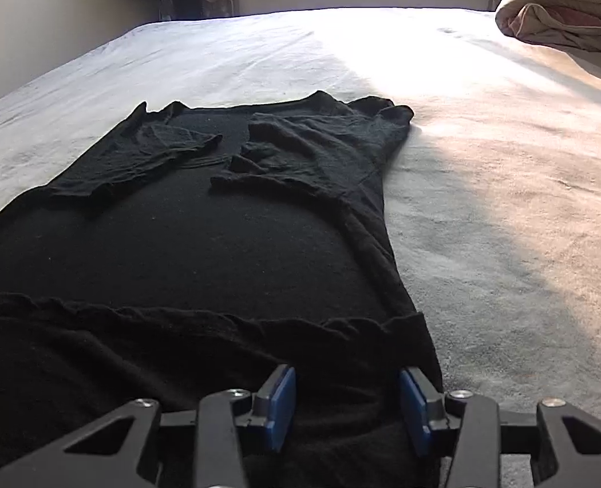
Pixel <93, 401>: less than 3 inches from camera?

no

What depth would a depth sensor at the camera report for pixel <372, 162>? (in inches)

I'd estimate 11.7 inches.

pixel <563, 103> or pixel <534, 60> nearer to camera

Closer: pixel <563, 103>

